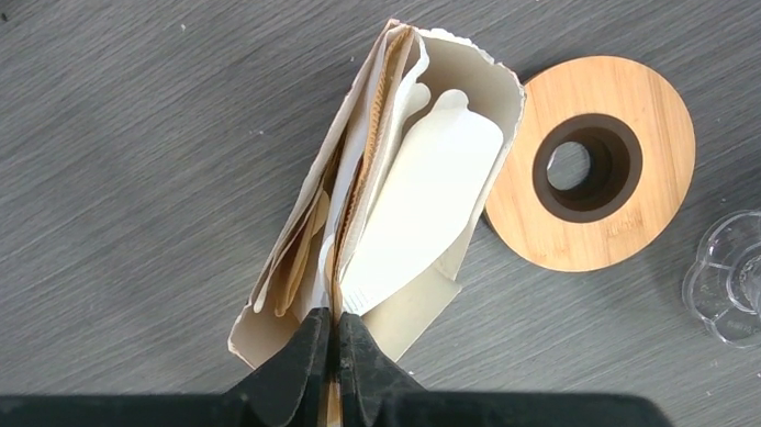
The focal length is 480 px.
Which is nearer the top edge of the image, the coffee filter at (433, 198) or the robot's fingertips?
The coffee filter at (433, 198) is nearer the top of the image than the robot's fingertips.
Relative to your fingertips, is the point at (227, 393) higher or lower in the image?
The point at (227, 393) is lower in the image.
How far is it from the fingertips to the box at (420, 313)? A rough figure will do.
Around 0.04 meters, I'd say.
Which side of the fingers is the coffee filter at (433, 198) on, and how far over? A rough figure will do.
0.03 meters to the right to line up with the coffee filter at (433, 198).
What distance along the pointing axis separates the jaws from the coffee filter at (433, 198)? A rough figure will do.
The coffee filter at (433, 198): 0.02 meters.
